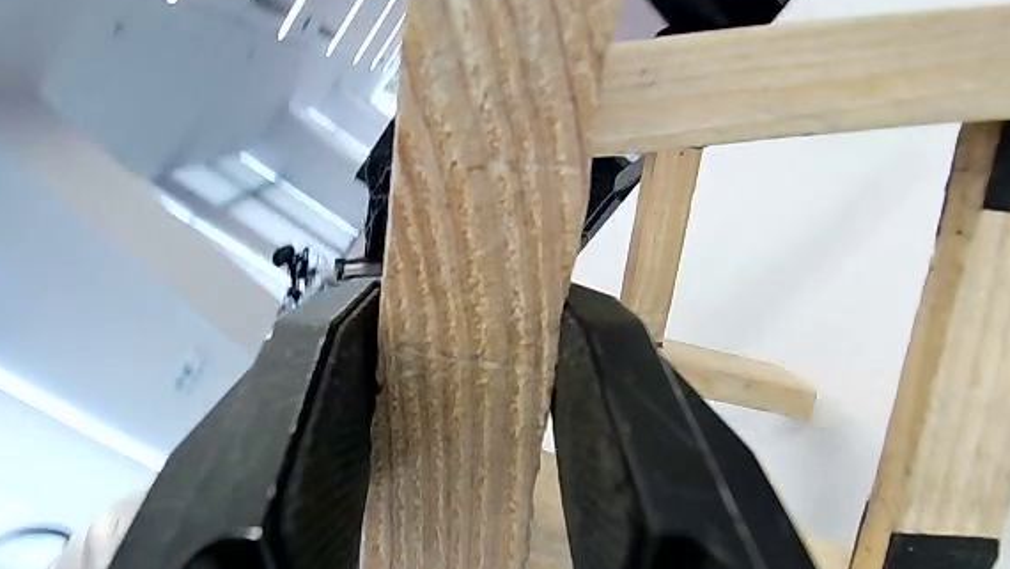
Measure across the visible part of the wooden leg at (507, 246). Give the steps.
Real size: about 2.8 cm
Endpoints: (389, 238), (575, 252)
Apparent size = sqrt((575 - 389)^2 + (252 - 238)^2) = 187 px
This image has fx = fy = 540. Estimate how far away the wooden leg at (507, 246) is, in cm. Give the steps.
Distance = focal length * real size / apparent size = 540 * 2.8 / 187 = 8.1 cm
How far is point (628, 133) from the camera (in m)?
0.084
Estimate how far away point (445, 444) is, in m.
0.088
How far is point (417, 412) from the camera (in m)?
0.087
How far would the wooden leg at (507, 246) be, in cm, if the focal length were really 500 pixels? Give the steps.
Distance = focal length * real size / apparent size = 500 * 2.8 / 187 = 7.5 cm
